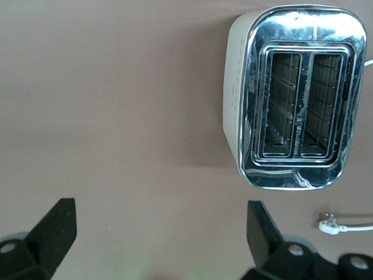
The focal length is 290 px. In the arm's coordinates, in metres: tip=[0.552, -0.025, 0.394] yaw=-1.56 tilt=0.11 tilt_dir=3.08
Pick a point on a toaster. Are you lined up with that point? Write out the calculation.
Toaster: at (294, 95)
Where the gripper would land: (176, 85)
Gap right in the picture ~ 0.159 m
Gap up in the picture ~ 0.013 m (measured parallel to the ground, though from here the point appears below the landing spot)
Picture right, in the arm's axes = (cos(yaw), sin(yaw)) = (cos(-1.56), sin(-1.56)) = (0.011, -1.000)
Picture up, in the arm's axes = (-sin(yaw), cos(yaw)) = (1.000, 0.011)
Move = gap right * picture right + gap up * picture up = 0.159 * (0.011, -1.000) + 0.013 * (1.000, 0.011) = (0.015, -0.159) m
New position = tip + move = (0.552, -0.025) + (0.015, -0.159) = (0.567, -0.184) m
Distance to move = sqrt(0.015**2 + (-0.159)**2) = 0.160 m
Lined up (within 0.02 m)? 0.160 >= 0.02, so no
